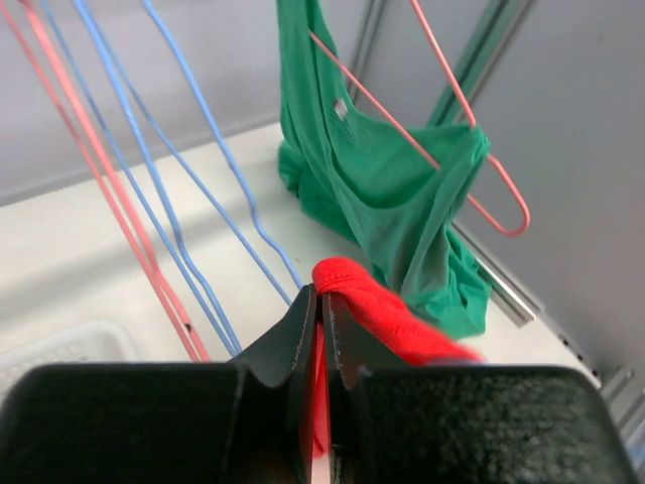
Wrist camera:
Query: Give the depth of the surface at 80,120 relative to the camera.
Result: 56.4 cm
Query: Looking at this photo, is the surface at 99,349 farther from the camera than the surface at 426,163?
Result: Yes
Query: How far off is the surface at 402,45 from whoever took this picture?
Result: 73.2 cm
